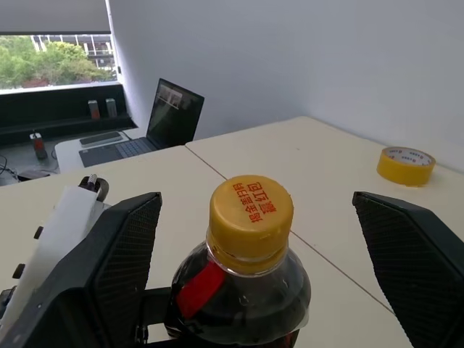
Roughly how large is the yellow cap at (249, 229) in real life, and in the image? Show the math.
Actual size ≈ 3.1 cm
Opposite edges: (245, 274), (254, 175)
Size in pixels = √((254 − 245)² + (274 − 175)²) = 99 px
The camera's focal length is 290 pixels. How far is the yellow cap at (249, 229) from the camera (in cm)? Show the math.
Distance from the camera = focal length × actual size ÷ size in pixels = 290 × 3.1 ÷ 99 = 9.1 cm
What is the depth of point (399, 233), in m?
0.077
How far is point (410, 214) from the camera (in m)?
0.075
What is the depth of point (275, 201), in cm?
8.6
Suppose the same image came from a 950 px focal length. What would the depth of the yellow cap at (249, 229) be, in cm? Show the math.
Distance from the camera = focal length × actual size ÷ size in pixels = 950 × 3.1 ÷ 99 = 29.7 cm
